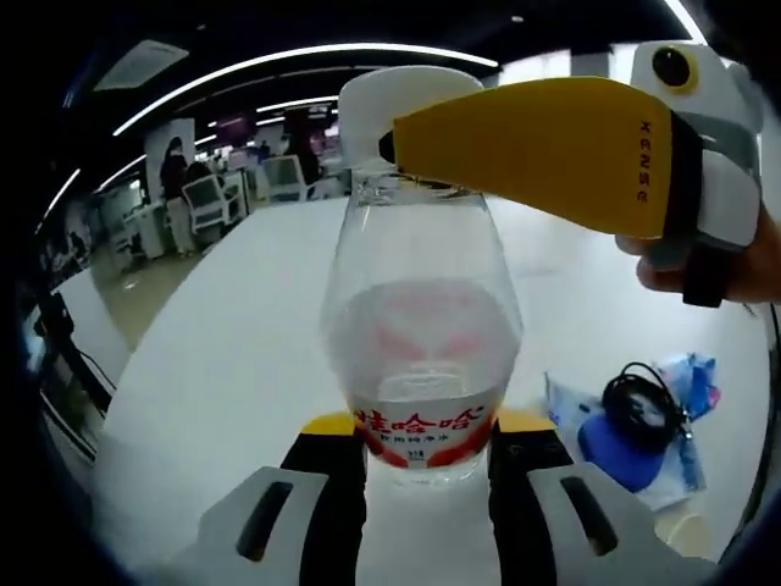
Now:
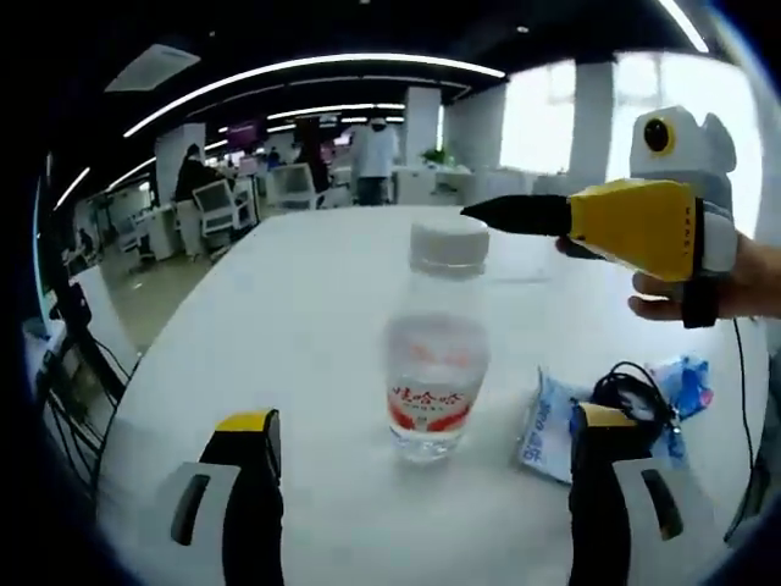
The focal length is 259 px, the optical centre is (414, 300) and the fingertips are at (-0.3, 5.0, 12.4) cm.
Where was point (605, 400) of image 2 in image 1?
[613, 404]
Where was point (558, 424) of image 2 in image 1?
[569, 435]
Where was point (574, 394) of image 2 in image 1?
[583, 401]
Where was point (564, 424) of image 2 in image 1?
[574, 434]
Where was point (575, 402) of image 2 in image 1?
[584, 409]
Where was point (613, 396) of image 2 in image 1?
[623, 399]
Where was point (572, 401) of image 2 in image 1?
[582, 408]
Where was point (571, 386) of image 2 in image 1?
[580, 392]
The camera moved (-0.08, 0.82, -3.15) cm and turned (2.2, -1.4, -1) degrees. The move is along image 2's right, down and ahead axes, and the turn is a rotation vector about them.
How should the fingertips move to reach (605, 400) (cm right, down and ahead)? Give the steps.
Same point in image 1: (613, 404)
Lens distortion: too large to triangulate
Estimated depth ≈ 19.8 cm
Right of the camera ≈ 19.6 cm
Down from the camera ≈ 10.2 cm
From the fingertips = (right, down, depth) − fingertips = (19.6, 10.2, 19.8) − (-0.3, 5.0, 12.4) = (19.9, 5.2, 7.4) cm
Is that point where the fingertips would close? no
